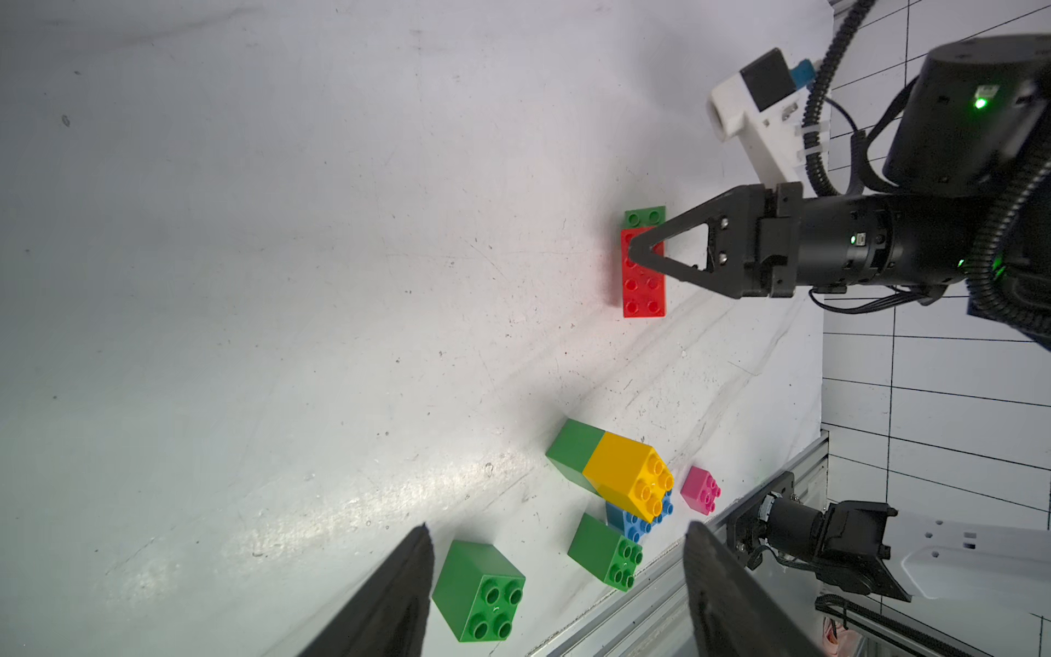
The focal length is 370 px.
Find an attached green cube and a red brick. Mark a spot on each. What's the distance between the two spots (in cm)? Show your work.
Attached green cube: pixel (645, 217), depth ≈ 29.8 cm
Red brick: pixel (642, 290), depth ≈ 29.3 cm
Difference in the image plane ≈ 5.7 cm
Depth difference = 29.8 - 29.3 = 0.5 cm
Total distance = √(difference in the image plane² + depth difference²) = √(5.7² + 0.5²) = 5.7 cm
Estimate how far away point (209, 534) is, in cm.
15.4
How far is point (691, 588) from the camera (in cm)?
8.3
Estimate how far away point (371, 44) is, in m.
0.185
